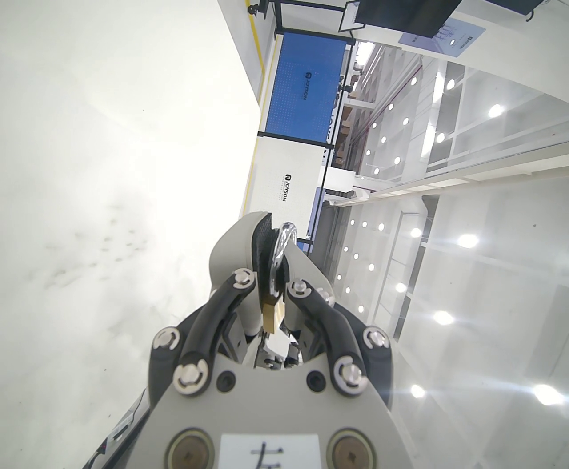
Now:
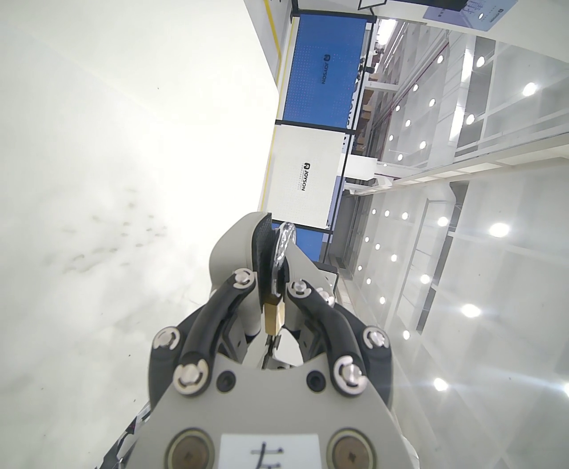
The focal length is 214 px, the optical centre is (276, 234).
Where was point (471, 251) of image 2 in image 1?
[442, 260]
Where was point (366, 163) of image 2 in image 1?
[345, 176]
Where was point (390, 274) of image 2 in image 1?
[368, 283]
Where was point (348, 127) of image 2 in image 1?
[328, 141]
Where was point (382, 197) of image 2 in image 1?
[359, 209]
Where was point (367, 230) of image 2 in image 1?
[346, 240]
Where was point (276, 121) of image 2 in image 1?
[259, 133]
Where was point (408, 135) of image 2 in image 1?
[383, 151]
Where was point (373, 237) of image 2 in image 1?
[352, 247]
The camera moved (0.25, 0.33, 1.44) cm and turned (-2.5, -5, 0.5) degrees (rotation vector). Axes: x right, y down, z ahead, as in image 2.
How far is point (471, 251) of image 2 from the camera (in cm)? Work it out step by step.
In image 1: (442, 260)
Lens distortion: too large to triangulate
Depth ~ 373.8 cm
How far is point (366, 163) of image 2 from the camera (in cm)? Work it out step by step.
In image 1: (345, 176)
Lens distortion: small
Without the rotation = (345, 176) rotated by (2.5, 5, -0.5) degrees = (367, 163)
Shift in x = 367 - 366 = 1 px, too small to triangulate
Depth ~ 533.4 cm
